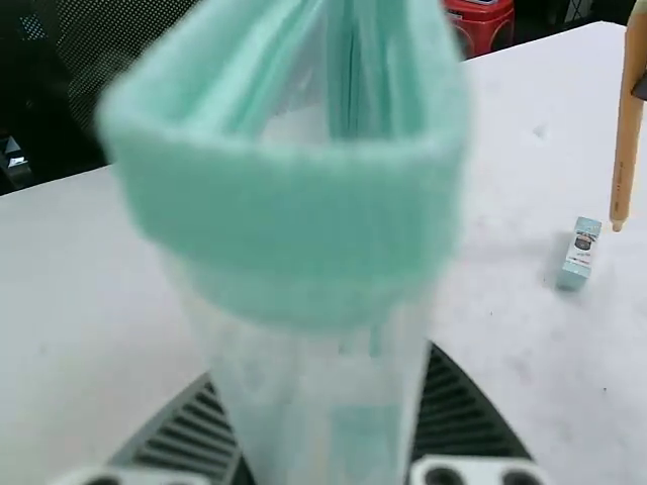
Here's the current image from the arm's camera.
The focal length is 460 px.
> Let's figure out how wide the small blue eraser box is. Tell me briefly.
0.015 m wide.
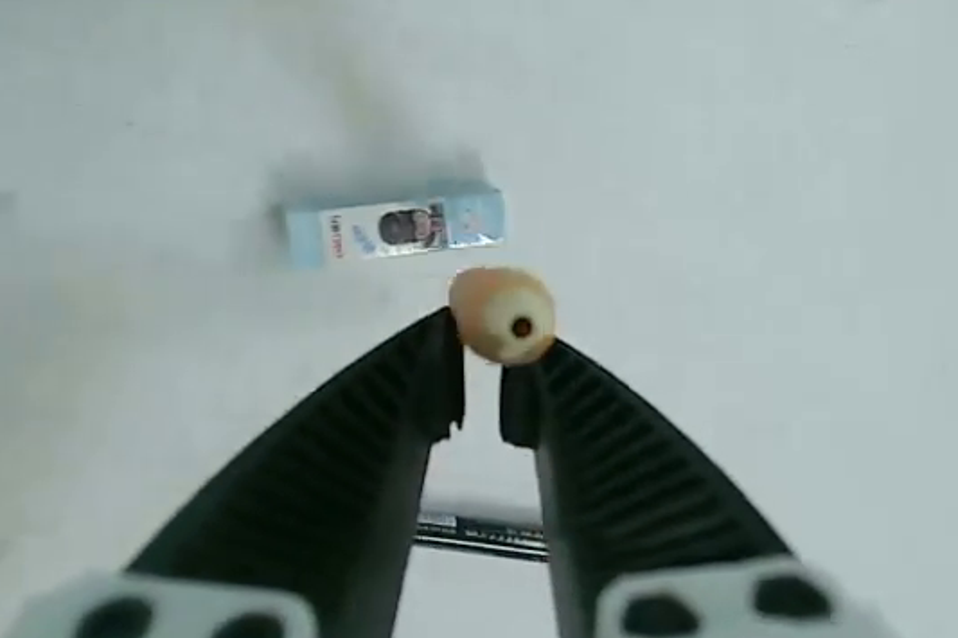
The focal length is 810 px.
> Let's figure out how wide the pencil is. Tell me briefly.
0.016 m wide.
